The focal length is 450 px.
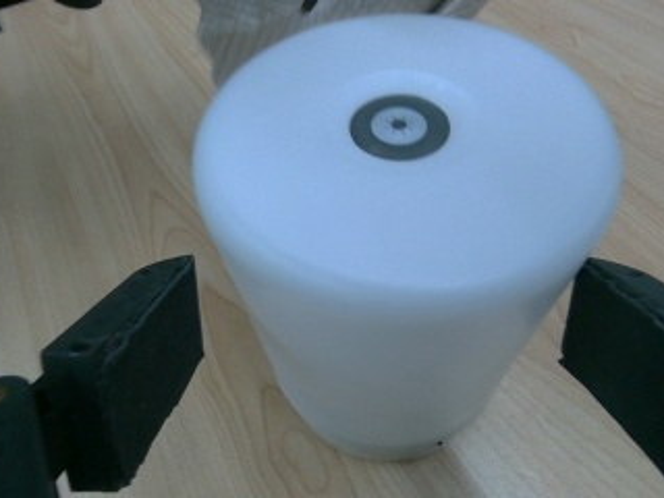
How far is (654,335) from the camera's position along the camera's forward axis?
0.226 feet

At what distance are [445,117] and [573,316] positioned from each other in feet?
0.153

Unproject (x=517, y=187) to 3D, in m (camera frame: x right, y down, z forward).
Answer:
(0.033, -0.011, 0.078)

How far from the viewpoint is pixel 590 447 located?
6.24 inches

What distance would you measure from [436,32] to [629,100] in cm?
22.1

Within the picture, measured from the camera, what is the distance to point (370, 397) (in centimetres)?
10.7

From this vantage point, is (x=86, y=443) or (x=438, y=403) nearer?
(x=86, y=443)

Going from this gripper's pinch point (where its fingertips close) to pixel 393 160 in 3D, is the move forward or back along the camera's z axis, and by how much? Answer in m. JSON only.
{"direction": "back", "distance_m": 0.028}

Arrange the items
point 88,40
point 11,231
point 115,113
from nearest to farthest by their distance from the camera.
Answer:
point 11,231, point 115,113, point 88,40

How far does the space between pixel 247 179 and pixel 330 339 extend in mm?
33

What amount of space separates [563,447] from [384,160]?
13.7 cm

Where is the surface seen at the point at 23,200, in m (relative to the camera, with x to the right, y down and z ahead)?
(-0.172, -0.027, 0.253)

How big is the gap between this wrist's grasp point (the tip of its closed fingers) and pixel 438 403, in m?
0.034

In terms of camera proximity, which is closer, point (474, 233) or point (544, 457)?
point (474, 233)

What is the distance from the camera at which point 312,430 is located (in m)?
0.168

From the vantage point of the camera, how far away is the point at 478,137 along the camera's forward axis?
85mm

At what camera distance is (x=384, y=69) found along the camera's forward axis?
0.324 ft

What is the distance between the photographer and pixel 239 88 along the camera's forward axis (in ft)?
0.322

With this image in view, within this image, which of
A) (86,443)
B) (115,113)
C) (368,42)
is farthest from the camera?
(115,113)

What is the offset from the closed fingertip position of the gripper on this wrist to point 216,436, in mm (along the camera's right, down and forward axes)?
(-55, 63, 59)

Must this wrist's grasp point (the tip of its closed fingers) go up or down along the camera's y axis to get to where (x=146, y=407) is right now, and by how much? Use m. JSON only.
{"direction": "down", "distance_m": 0.018}

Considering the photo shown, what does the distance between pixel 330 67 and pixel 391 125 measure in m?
0.023

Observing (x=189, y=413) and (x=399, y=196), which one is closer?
(x=399, y=196)

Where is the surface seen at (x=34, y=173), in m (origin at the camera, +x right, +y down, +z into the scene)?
(-0.174, -0.044, 0.264)

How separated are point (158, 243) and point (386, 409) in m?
0.158

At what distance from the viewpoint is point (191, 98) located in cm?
29.4

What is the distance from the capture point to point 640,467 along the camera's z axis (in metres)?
0.154
